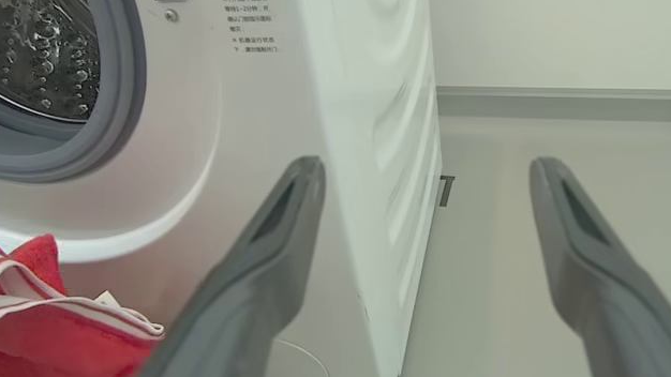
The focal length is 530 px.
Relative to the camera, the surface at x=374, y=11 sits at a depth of 44.1 cm.
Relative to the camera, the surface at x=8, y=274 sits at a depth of 28.1 cm.
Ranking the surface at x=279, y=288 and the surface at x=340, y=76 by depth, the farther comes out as the surface at x=340, y=76.
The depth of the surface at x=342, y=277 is 42.1 cm.
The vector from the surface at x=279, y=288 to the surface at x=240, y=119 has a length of 27.6 cm.
